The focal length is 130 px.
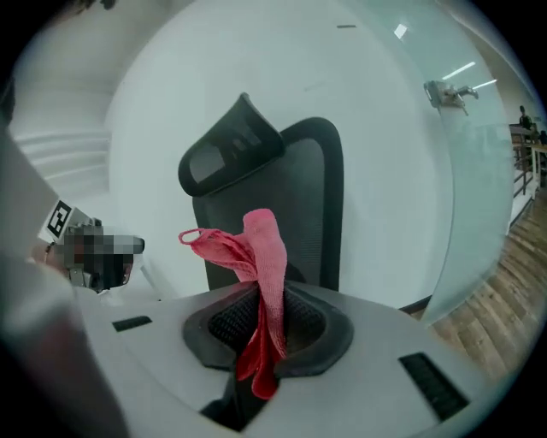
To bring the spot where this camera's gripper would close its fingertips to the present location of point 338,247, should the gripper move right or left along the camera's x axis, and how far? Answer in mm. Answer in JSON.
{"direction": "right", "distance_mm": 135}

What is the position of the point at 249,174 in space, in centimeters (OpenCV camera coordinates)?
(-6.0, -10.6, 31.7)

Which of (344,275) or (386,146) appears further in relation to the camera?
(344,275)

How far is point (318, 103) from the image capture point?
315 millimetres

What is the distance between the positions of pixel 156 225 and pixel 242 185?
0.789 m

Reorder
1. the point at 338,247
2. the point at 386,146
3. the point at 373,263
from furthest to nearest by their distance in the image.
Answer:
1. the point at 373,263
2. the point at 386,146
3. the point at 338,247

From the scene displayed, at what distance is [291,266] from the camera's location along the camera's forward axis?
0.893 ft

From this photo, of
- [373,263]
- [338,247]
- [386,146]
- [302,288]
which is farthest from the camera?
[373,263]

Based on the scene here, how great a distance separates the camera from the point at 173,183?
21.26 inches

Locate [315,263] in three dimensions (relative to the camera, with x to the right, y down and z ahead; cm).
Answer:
(8.7, 9.8, 25.2)

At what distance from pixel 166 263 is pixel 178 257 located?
0.843 feet

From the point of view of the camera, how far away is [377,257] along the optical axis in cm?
40.0

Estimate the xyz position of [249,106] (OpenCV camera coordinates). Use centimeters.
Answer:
(-4.2, -19.5, 18.6)

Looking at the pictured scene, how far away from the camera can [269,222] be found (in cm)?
10.3

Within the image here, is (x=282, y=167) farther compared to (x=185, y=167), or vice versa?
(x=185, y=167)

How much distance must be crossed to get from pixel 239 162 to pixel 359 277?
1.931 feet

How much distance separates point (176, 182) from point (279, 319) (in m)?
0.701

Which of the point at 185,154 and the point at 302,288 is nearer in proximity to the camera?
the point at 302,288

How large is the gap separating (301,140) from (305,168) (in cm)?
6.2

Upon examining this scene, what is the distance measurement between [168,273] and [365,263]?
1311 millimetres

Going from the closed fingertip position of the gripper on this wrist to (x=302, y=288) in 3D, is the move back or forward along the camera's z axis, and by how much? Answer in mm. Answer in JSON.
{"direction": "back", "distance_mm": 24}

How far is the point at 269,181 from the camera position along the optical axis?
292 millimetres

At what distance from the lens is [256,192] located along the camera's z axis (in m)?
0.316

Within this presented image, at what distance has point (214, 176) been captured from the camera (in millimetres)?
352

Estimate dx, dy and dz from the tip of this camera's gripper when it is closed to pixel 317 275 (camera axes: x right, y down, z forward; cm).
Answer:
(10.0, 7.3, 14.7)

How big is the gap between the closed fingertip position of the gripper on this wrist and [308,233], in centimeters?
17.1

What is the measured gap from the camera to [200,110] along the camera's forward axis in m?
0.402
